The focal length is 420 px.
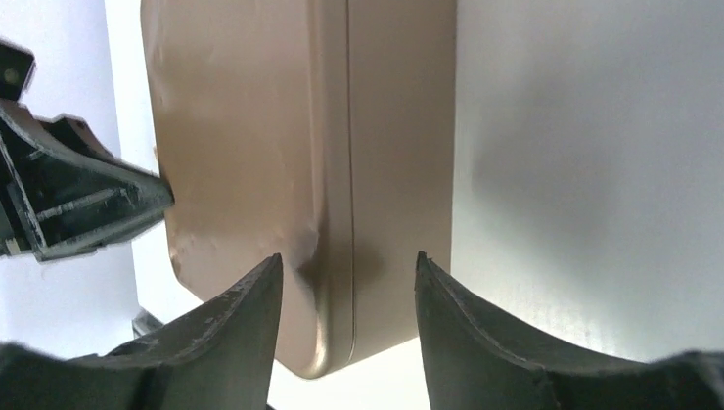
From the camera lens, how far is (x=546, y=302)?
5.76 inches

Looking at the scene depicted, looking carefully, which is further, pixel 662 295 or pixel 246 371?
pixel 662 295

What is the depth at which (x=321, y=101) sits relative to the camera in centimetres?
12.6

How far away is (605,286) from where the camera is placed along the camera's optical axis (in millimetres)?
131

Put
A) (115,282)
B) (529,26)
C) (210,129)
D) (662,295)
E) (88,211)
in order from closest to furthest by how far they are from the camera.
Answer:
(662,295)
(529,26)
(210,129)
(88,211)
(115,282)

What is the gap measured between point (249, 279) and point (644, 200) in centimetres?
11.4

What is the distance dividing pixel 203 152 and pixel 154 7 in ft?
0.318

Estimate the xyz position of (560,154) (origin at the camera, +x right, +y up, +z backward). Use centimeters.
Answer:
(6.4, 1.7, -13.9)

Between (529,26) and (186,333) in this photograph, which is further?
(529,26)

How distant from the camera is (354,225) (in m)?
0.139

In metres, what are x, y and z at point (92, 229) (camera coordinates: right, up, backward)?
(-0.171, -0.015, -0.261)

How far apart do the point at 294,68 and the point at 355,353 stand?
3.88 inches

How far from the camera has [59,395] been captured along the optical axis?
0.038m

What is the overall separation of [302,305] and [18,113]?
0.803ft

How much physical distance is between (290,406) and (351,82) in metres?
0.258

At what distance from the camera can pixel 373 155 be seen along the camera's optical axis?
0.140m

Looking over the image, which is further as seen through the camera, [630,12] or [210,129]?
[210,129]

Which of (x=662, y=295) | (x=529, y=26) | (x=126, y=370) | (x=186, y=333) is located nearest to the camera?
(x=126, y=370)

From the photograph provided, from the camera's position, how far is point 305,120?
0.427 feet

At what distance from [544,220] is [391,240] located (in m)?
0.053

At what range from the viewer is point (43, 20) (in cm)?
67.5

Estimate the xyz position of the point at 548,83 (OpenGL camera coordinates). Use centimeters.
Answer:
(6.1, 4.0, -14.0)

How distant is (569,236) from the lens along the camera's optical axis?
0.139m
